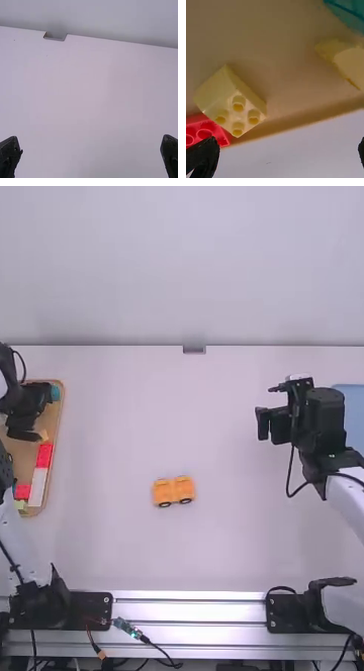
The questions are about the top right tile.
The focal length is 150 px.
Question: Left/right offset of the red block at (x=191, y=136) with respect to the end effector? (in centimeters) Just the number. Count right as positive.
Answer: -8.0

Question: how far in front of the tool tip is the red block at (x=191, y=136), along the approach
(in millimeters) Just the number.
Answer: 22

